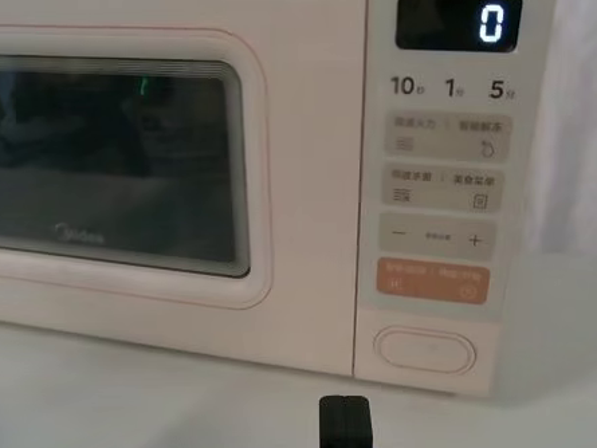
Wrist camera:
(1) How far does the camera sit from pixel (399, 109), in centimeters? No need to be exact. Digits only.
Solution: 25
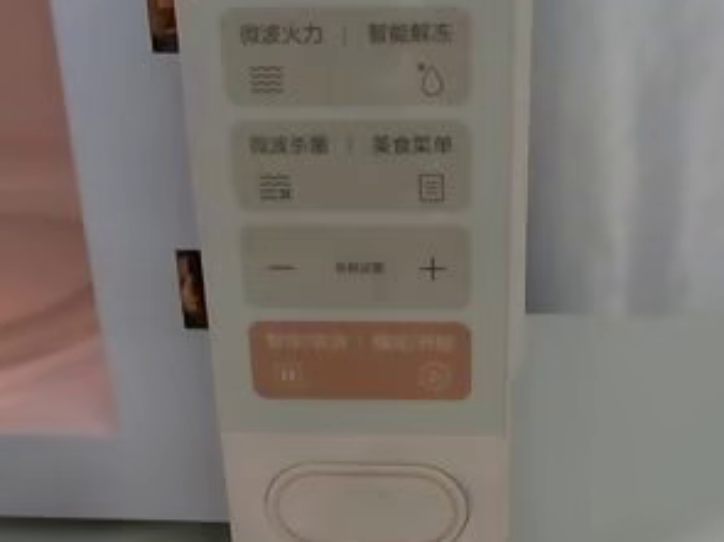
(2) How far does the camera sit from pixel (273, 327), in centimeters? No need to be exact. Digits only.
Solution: 26
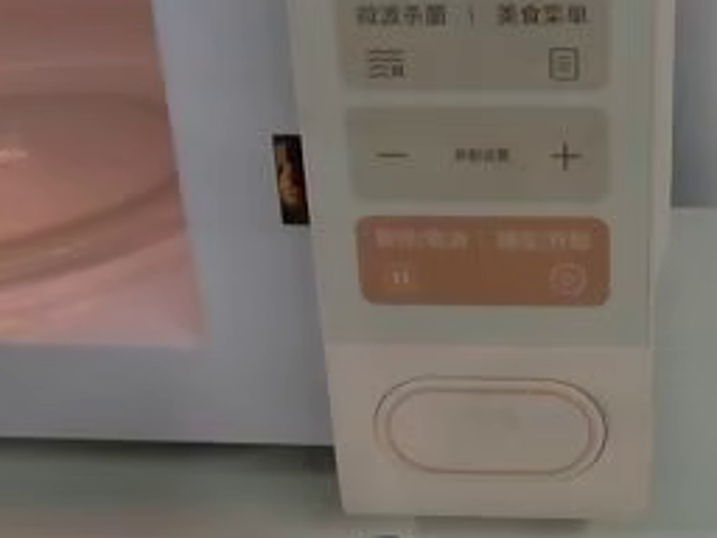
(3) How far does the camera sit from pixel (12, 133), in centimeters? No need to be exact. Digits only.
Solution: 48
